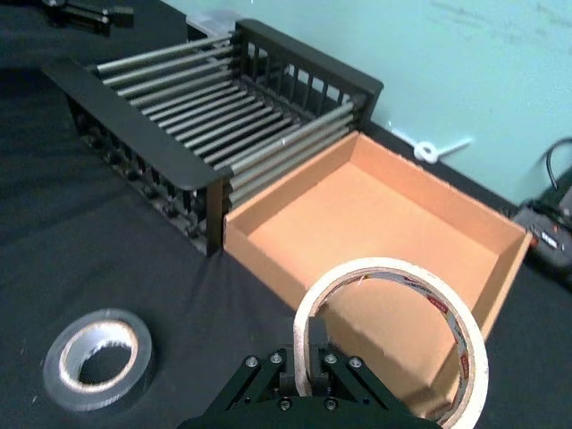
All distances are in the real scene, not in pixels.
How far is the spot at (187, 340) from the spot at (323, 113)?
30.7 centimetres

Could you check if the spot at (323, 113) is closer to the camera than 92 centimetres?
yes

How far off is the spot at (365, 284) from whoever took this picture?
30.3 centimetres

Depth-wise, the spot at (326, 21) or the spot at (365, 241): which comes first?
the spot at (365, 241)

